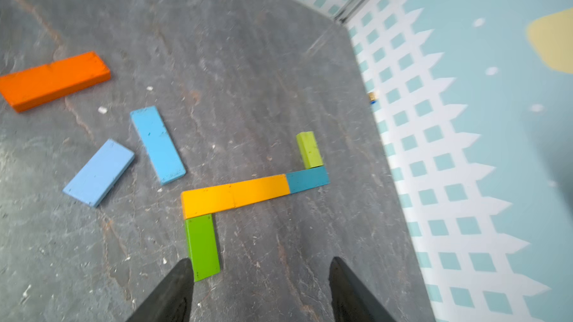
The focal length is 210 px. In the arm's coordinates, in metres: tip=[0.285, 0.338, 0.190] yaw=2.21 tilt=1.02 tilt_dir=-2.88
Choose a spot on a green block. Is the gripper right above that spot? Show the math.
Green block: at (202, 246)
Spot straight below the gripper: (179, 267)
Offset right in the picture: about 0.016 m
Offset up in the picture: about 0.020 m
Picture right, in the arm's axes = (cos(yaw), sin(yaw)) = (cos(2.21), sin(2.21)) = (-0.597, 0.803)
Picture up, in the arm's axes = (-sin(yaw), cos(yaw)) = (-0.803, -0.597)
Move = offset right * picture right + offset up * picture up = 0.016 * (-0.597, 0.803) + 0.020 * (-0.803, -0.597) = (-0.026, 0.001) m
New position = tip + move = (0.285, 0.338) + (-0.026, 0.001) = (0.259, 0.339) m
Length of the move = sqrt((-0.026)^2 + 0.001^2) = 0.026 m
Lined up (within 0.02 m)? 0.026 >= 0.02, so no
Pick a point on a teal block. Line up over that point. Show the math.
Teal block: at (307, 179)
Spot straight below the gripper: (179, 267)
Offset right in the picture: about 0.175 m
Offset up in the picture: about 0.122 m
Picture right, in the arm's axes = (cos(yaw), sin(yaw)) = (cos(2.21), sin(2.21)) = (-0.597, 0.803)
Picture up, in the arm's axes = (-sin(yaw), cos(yaw)) = (-0.803, -0.597)
Move = offset right * picture right + offset up * picture up = 0.175 * (-0.597, 0.803) + 0.122 * (-0.803, -0.597) = (-0.202, 0.068) m
New position = tip + move = (0.285, 0.338) + (-0.202, 0.068) = (0.083, 0.406) m
Length of the move = sqrt((-0.202)^2 + 0.068^2) = 0.213 m
Lined up before the move (within 0.02 m)? 0.213 >= 0.02, so no
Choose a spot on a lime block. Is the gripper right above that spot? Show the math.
Lime block: at (309, 150)
Spot straight below the gripper: (179, 267)
Offset right in the picture: about 0.184 m
Offset up in the picture: about 0.171 m
Picture right, in the arm's axes = (cos(yaw), sin(yaw)) = (cos(2.21), sin(2.21)) = (-0.597, 0.803)
Picture up, in the arm's axes = (-sin(yaw), cos(yaw)) = (-0.803, -0.597)
Move = offset right * picture right + offset up * picture up = 0.184 * (-0.597, 0.803) + 0.171 * (-0.803, -0.597) = (-0.247, 0.046) m
New position = tip + move = (0.285, 0.338) + (-0.247, 0.046) = (0.038, 0.384) m
Length of the move = sqrt((-0.247)^2 + 0.046^2) = 0.251 m
Lined up (within 0.02 m)? 0.251 >= 0.02, so no
